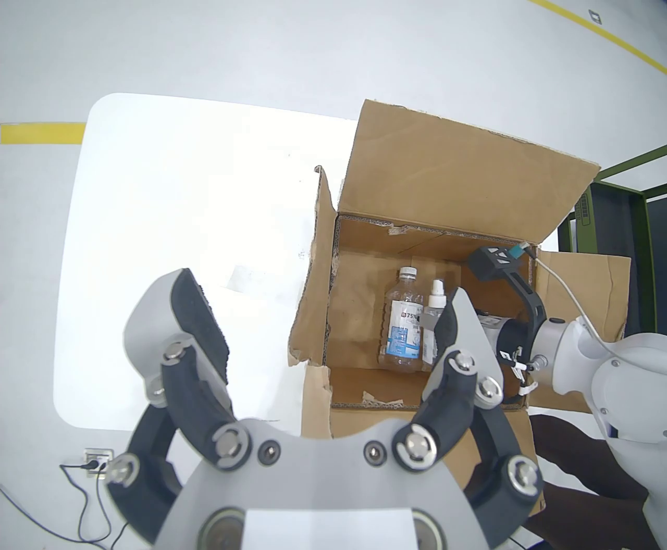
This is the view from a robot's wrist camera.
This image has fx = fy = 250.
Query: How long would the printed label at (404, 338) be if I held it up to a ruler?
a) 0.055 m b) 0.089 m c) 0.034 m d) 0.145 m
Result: b) 0.089 m
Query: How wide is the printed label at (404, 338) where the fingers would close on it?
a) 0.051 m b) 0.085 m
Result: a) 0.051 m
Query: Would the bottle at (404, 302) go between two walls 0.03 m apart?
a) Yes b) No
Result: b) No
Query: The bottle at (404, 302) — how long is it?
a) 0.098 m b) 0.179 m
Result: b) 0.179 m
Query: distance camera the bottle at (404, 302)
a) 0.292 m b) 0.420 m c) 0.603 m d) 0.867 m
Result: b) 0.420 m
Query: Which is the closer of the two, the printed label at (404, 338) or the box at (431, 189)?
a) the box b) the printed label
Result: a) the box
